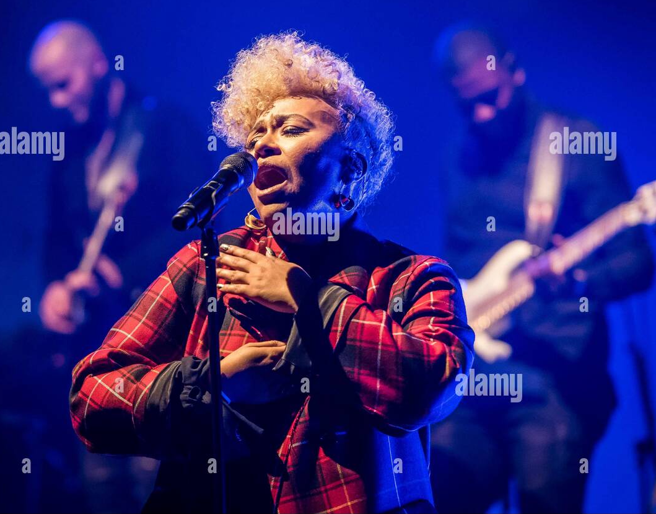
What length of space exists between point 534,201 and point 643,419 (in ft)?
2.98

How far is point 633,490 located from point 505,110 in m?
1.50

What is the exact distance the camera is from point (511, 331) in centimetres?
290

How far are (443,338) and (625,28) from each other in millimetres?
1688

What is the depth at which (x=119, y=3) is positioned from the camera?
109 inches

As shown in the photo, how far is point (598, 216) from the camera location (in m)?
2.86

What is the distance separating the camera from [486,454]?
113 inches

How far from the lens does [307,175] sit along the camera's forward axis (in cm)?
205

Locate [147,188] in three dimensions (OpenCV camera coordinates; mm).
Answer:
(-687, -262, 2818)

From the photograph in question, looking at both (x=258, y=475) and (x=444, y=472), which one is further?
(x=444, y=472)

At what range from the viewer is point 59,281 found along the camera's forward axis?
2.75m

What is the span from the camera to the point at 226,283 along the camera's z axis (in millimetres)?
1916

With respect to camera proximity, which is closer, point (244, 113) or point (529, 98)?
point (244, 113)

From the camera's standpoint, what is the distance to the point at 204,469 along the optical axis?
195cm

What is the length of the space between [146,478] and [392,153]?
5.09ft

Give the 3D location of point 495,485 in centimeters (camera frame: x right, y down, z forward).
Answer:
(64, 87, 287)

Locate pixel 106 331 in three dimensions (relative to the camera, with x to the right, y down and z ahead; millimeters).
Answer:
(-827, 277, 2755)

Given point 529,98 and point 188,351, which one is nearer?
point 188,351

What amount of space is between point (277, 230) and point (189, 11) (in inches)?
47.4

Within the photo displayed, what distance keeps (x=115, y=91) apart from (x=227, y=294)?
1236 millimetres

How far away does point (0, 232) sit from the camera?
109 inches
